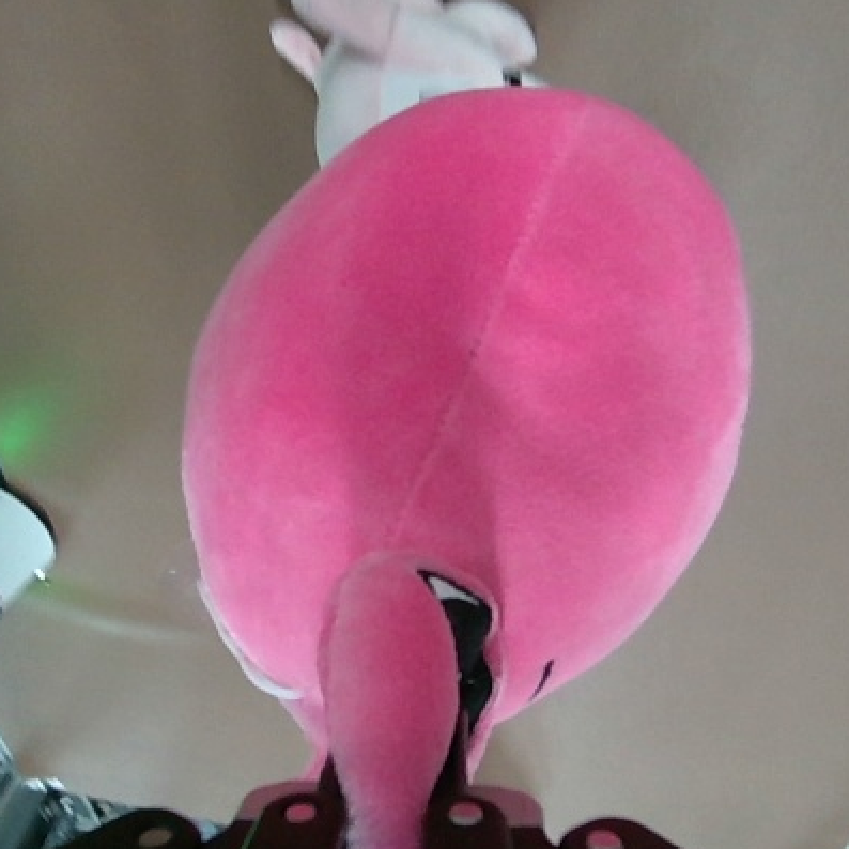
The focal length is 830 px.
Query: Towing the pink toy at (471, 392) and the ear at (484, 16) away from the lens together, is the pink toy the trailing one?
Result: Yes
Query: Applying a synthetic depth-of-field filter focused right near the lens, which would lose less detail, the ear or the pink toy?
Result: The pink toy
